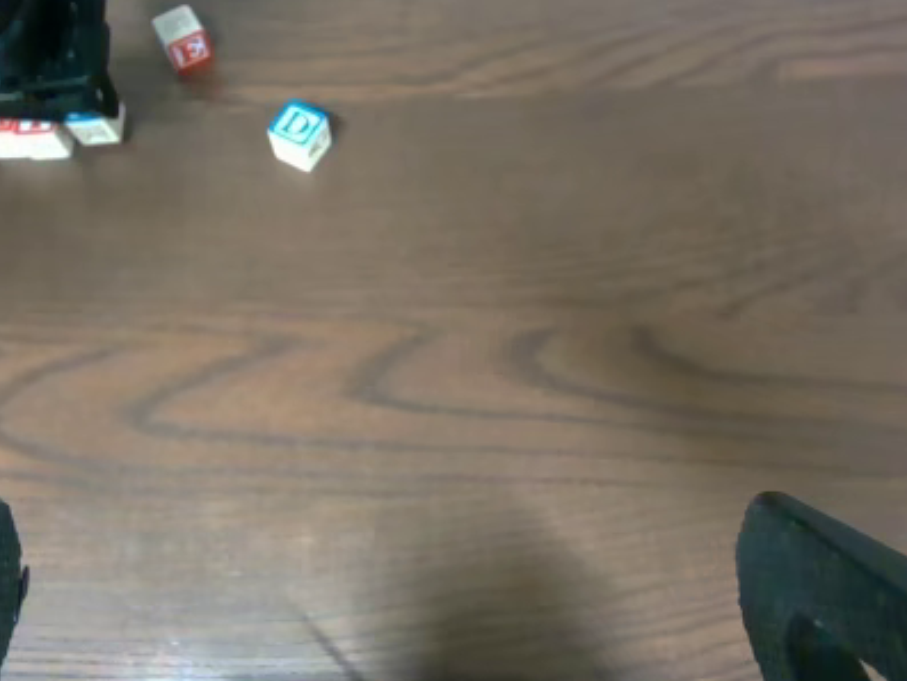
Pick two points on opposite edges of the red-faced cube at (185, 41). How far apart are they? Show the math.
Actual size ~ 4.4 cm
Edge pixels: (171, 13), (200, 70)
Size in the image = sqrt((200 - 171)**2 + (70 - 13)**2) = 64 px
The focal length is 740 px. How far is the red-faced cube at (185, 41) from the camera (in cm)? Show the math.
Distance from the camera = focal length * actual size / size in the image = 740 * 4.4 / 64 = 50.9 cm
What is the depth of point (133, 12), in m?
0.591
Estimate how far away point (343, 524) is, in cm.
41.3
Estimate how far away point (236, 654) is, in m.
0.390
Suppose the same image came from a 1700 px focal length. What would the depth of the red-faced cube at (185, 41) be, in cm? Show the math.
Distance from the camera = focal length * actual size / size in the image = 1700 * 4.4 / 64 = 116.9 cm
